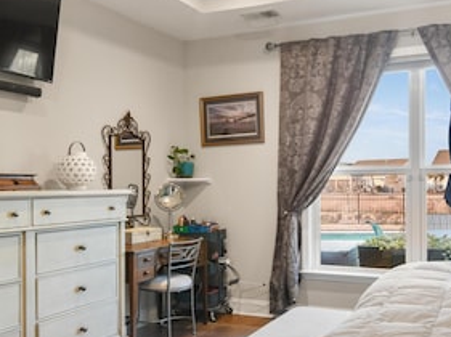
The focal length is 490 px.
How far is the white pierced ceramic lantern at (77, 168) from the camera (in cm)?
325.0
